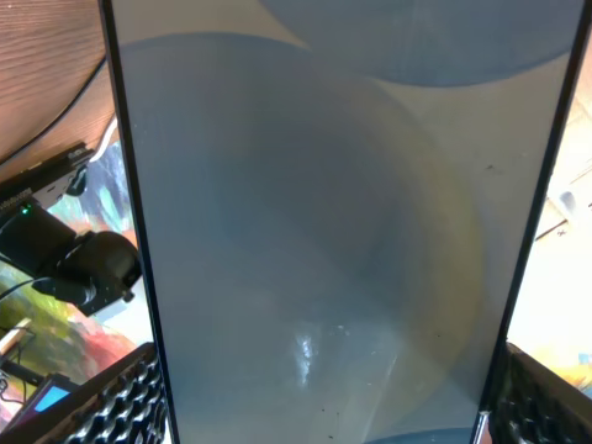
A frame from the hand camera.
The scene depth at the point at (344, 304) is 8.5 centimetres.
Going straight from the point at (59, 328) to the point at (443, 250) covers 164.7 centimetres.
In camera coordinates, the point at (59, 328) has a depth of 143.6 centimetres.
In this image, the depth of the point at (68, 180) is roughly 52.5 centimetres.
The actual distance between the point at (68, 180) and the point at (146, 36) is close to 53.0 centimetres.
The point at (344, 304) and the point at (236, 279) sit about 2.3 centimetres from each other.
